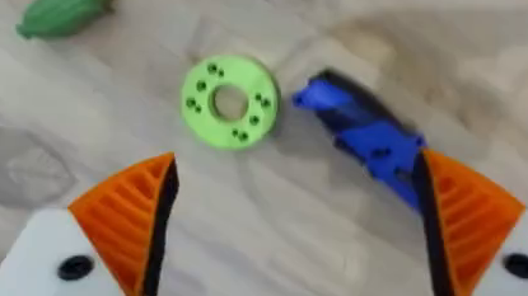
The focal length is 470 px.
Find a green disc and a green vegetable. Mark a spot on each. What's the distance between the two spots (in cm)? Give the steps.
Green disc: at (223, 70), depth ≈ 41.7 cm
Green vegetable: at (65, 10), depth ≈ 40.8 cm
Offset across the image ≈ 14.7 cm
Depth offset = 41.7 - 40.8 = 0.9 cm
Straight-line distance = sqrt(offset across the image^2 + depth offset^2) = sqrt(14.7^2 + 0.9^2) = 14.7 cm
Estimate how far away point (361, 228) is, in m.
0.458
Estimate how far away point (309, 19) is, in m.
0.420
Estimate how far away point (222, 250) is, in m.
0.478
